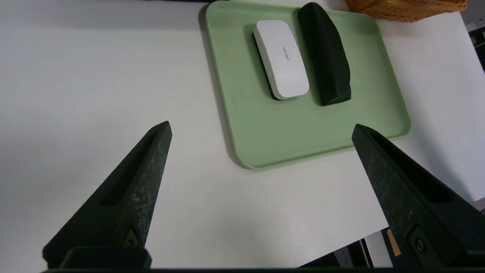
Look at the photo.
Query: The green tray is how far from the camera in centimetres?
Result: 38.9 centimetres
Query: The white slab, length end to end in centimetres?
Result: 12.9 centimetres
Query: how far between the black cloth roll at pixel (325, 53) and the white slab at pixel (282, 58)
Use centimetres.
Result: 8.7 centimetres
Query: What depth would a depth sensor at the camera report for the white slab in centimetres?
Result: 36.6 centimetres
